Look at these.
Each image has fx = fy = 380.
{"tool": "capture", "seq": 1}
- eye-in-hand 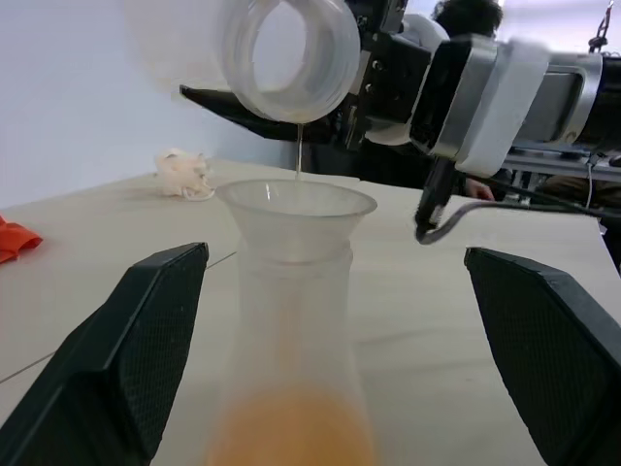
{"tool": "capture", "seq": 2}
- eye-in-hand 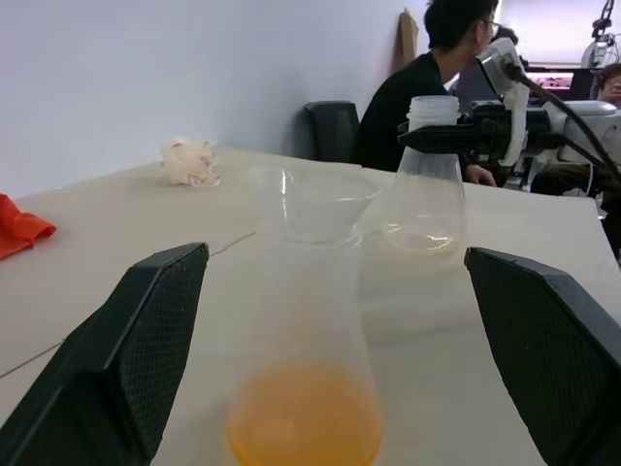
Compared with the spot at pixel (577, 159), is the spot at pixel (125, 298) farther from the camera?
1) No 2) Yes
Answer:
1
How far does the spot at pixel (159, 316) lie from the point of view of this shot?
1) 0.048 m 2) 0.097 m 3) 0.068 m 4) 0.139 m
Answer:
3
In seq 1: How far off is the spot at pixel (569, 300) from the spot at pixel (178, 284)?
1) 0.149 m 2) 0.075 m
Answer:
2
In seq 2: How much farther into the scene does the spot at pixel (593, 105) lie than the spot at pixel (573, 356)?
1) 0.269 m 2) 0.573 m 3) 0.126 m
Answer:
1
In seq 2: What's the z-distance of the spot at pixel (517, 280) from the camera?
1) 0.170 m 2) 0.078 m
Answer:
2
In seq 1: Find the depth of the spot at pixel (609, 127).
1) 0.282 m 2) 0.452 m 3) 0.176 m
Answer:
3
